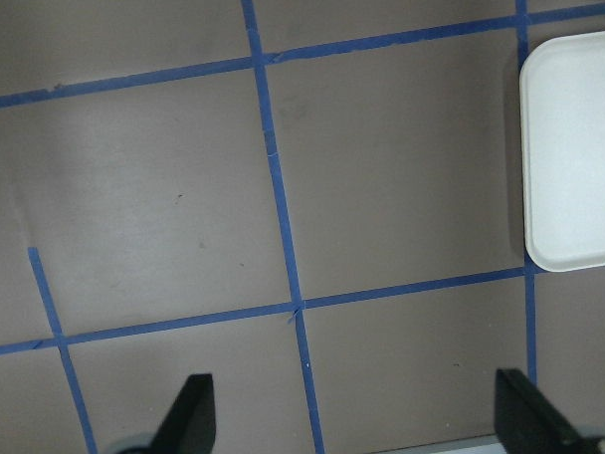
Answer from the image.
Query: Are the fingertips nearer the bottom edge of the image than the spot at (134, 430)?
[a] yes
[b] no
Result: b
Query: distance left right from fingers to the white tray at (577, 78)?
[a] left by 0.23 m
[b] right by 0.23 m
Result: b
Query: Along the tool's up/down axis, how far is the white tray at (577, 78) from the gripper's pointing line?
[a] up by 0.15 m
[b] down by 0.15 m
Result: a
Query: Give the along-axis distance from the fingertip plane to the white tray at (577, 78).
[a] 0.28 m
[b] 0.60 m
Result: a
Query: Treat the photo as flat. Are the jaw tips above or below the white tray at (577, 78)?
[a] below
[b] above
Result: a
